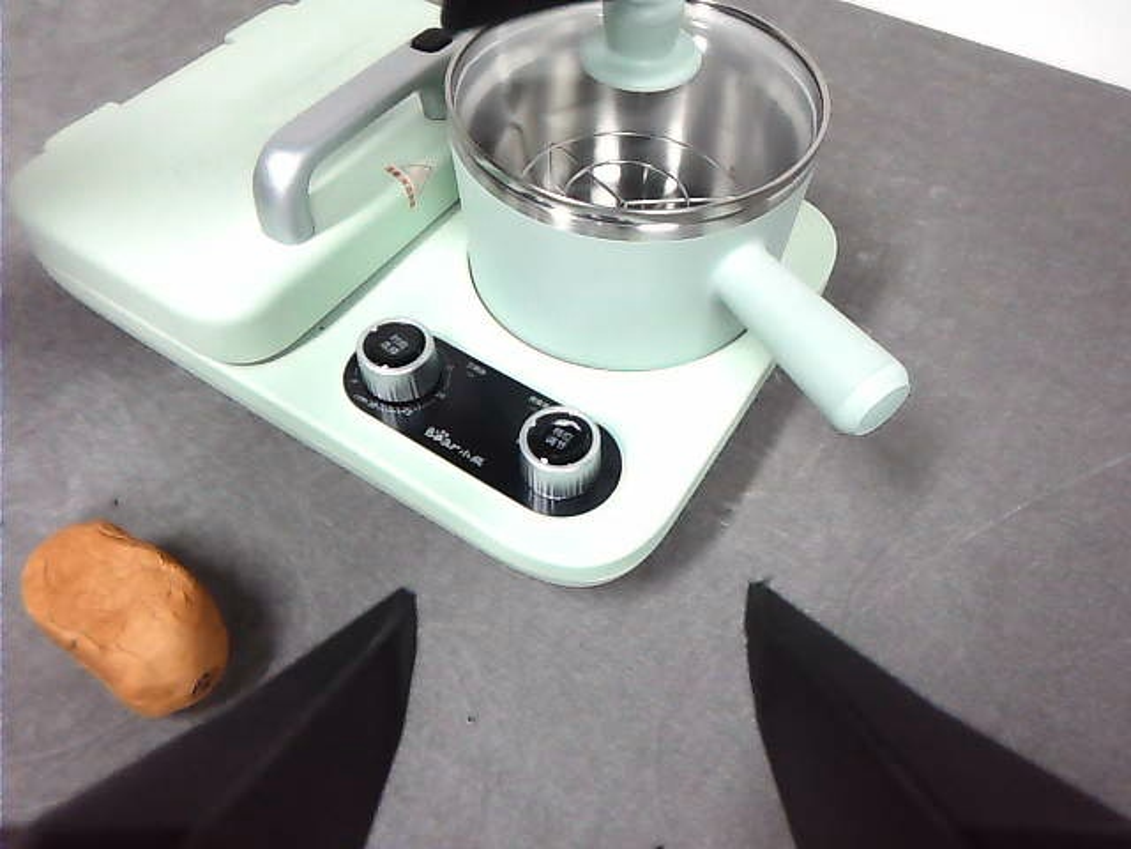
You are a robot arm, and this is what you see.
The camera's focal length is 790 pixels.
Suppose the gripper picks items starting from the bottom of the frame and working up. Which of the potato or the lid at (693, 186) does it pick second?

The lid

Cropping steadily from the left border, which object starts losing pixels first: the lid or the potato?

The potato

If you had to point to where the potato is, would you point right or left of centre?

Left

